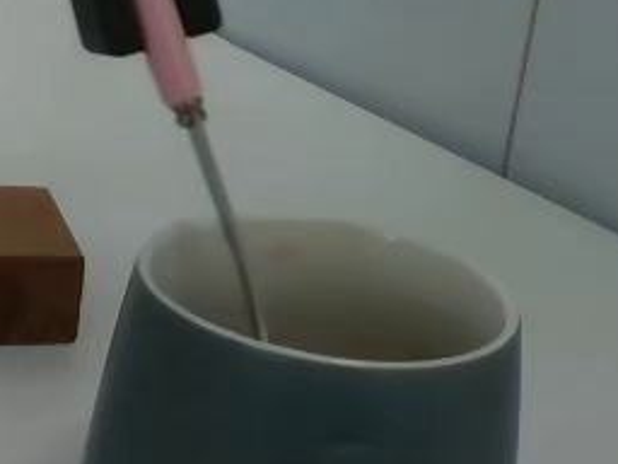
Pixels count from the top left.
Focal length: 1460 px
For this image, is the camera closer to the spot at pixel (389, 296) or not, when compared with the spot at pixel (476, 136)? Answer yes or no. Yes
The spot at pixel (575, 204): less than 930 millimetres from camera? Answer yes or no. Yes
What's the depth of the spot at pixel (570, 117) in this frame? 650 millimetres
